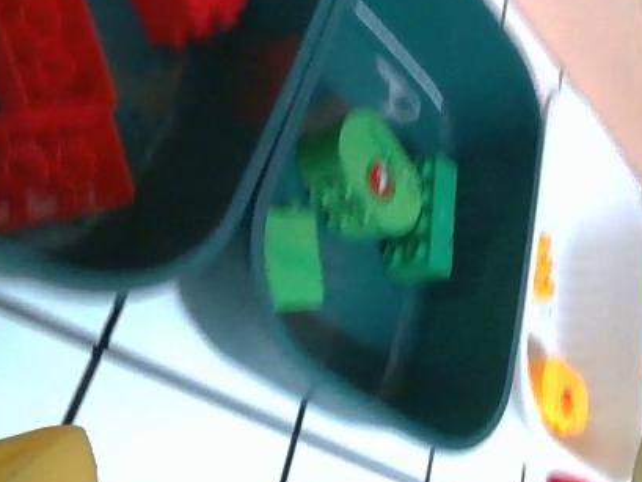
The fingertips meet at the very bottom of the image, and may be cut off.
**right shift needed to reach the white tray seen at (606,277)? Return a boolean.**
true

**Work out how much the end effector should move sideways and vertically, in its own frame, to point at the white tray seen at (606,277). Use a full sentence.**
The in-plane displacement from the gripper axis to the white tray seen at (606,277) amounts to 19.0 centimetres right and 16.9 centimetres down.

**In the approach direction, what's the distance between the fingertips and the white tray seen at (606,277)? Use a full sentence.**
Ignoring sideways offset, the white tray seen at (606,277) is ahead of the fingertips along the tool axis by 34.3 centimetres.

